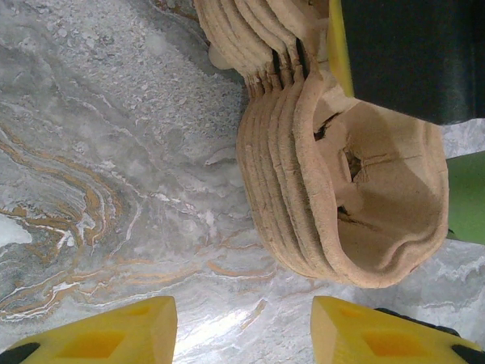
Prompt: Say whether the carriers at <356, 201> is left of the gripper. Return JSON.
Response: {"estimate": false}

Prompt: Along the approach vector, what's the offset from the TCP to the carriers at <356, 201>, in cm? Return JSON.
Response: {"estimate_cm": 10.8}

